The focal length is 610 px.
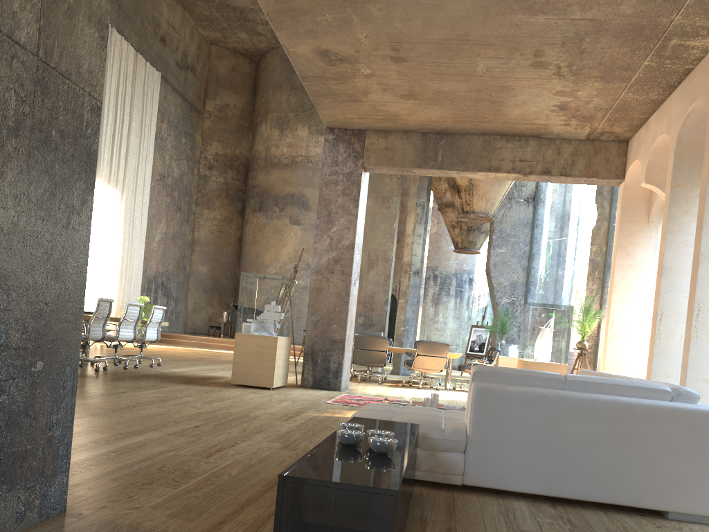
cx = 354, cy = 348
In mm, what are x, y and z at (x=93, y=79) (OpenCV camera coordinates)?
(-1006, -1037, 2347)

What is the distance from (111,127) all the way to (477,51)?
13954mm

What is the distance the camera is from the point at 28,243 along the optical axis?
2.07 m

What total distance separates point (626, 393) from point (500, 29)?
4.05 meters

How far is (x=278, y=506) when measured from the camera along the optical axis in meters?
1.86

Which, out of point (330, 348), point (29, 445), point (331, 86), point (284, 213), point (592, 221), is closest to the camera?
point (29, 445)

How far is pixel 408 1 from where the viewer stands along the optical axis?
5440mm

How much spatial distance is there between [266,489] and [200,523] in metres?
0.64

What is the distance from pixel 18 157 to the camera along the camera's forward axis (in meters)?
1.99

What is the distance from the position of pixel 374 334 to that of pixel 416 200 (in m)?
24.6

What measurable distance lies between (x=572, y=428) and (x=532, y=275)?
22.5m

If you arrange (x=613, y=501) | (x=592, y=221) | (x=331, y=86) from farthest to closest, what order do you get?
(x=592, y=221), (x=331, y=86), (x=613, y=501)

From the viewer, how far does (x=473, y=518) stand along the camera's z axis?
9.57 ft

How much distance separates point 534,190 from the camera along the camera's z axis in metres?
14.8

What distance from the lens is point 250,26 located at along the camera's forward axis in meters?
21.8

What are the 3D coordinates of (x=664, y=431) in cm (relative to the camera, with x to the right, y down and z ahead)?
(166, 45, 325)

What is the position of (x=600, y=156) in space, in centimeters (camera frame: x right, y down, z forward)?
(340, -264, 841)

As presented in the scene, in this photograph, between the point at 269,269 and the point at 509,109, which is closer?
the point at 509,109

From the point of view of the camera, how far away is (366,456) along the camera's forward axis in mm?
2284

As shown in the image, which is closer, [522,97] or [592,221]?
[522,97]

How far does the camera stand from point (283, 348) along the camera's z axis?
8.48m

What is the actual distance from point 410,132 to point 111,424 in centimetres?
623

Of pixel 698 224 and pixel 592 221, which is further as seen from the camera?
pixel 592 221
